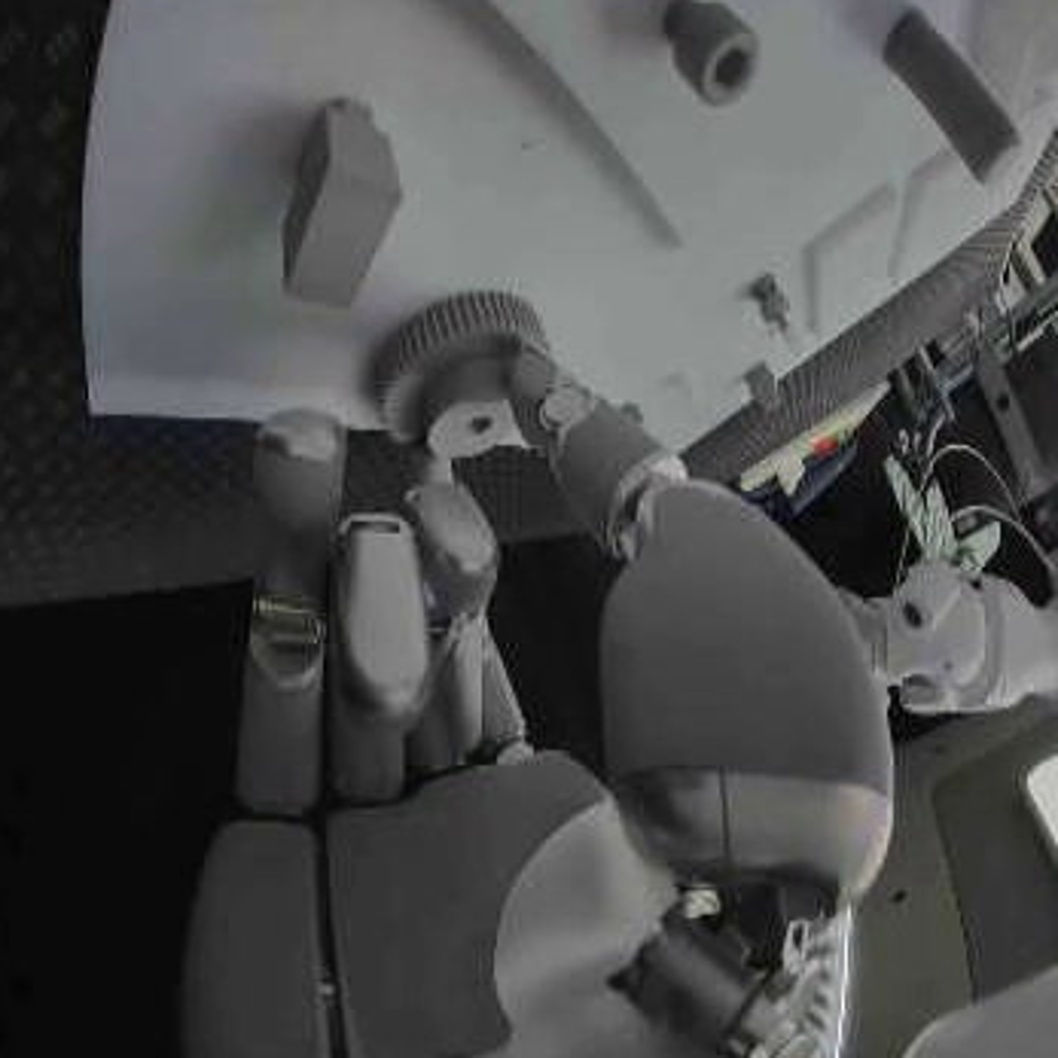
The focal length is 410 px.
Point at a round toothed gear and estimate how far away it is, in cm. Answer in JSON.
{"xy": [455, 339], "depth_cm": 10.8}
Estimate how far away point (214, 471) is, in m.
0.120
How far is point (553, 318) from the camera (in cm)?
13.4
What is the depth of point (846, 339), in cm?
29.1
